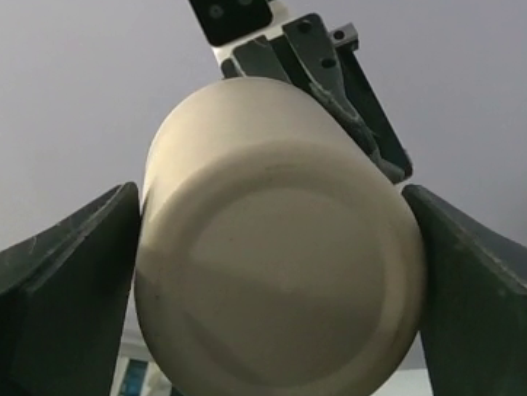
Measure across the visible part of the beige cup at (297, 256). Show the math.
Physical span ≈ 5.8 cm
Endpoints: (141, 240), (423, 269)
Span in the image = √((423 - 141)² + (269 - 240)²) = 283 px
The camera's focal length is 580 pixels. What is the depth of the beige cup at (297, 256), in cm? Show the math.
Depth = focal length × physical span / span in the image = 580 × 5.8 / 283 = 11.9 cm
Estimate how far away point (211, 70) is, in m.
0.73
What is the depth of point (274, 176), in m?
0.11
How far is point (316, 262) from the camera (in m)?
0.11
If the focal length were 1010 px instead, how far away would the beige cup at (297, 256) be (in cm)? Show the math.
Depth = focal length × physical span / span in the image = 1010 × 5.8 / 283 = 20.7 cm
